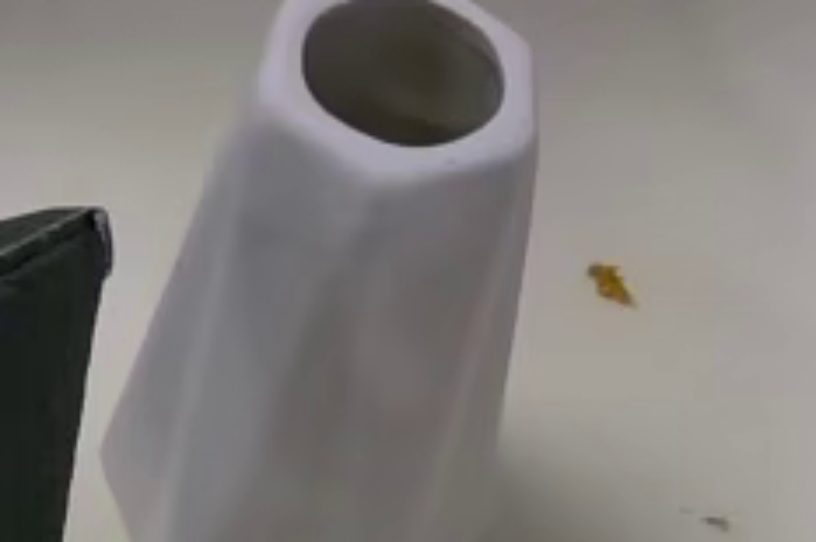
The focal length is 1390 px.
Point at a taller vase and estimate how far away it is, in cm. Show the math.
Location: (299, 449)
Edges: (179, 262), (503, 393)
Apparent size = √((503 − 179)² + (393 − 262)²) = 349 px
Physical size ≈ 6.1 cm
Depth = focal length × physical size ÷ apparent size = 1390 × 6.1 ÷ 349 = 24.3 cm
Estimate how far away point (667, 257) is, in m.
0.38
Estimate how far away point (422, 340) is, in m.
0.21
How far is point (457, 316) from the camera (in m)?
0.21
